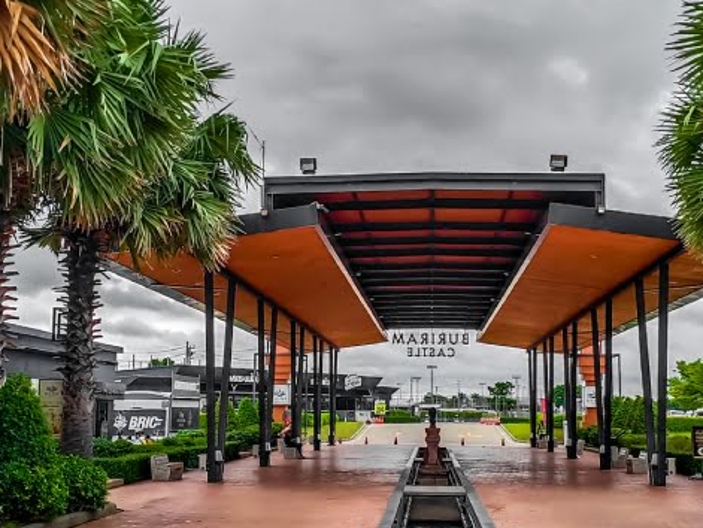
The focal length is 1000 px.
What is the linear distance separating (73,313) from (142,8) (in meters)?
4.91

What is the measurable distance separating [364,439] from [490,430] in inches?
521

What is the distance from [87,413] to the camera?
50.5ft

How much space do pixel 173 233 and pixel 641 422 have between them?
2245 cm

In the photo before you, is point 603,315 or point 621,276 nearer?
point 621,276

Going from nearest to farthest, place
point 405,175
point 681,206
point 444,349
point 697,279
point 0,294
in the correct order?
point 0,294
point 681,206
point 405,175
point 697,279
point 444,349

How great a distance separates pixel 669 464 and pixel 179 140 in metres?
15.6

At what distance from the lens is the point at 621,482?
20.7 meters

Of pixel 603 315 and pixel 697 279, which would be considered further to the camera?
pixel 603 315

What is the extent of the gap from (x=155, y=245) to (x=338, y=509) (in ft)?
16.5

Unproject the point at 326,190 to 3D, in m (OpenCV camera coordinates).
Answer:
(-0.45, -1.34, 18.12)

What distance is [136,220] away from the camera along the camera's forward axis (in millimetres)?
14723

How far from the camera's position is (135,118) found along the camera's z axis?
1225 cm

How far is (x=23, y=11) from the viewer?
26.0 feet

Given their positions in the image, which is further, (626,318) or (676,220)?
(626,318)

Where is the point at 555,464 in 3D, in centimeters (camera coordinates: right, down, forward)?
(554, 542, 2695)

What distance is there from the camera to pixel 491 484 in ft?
66.7

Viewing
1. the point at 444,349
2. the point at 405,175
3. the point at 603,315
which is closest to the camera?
the point at 405,175

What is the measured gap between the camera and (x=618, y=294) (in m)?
25.1

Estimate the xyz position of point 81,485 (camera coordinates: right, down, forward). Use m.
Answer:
(-3.61, 2.97, 13.99)

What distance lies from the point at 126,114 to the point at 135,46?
1243 millimetres

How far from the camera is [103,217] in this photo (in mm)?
12922

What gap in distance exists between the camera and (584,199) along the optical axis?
688 inches
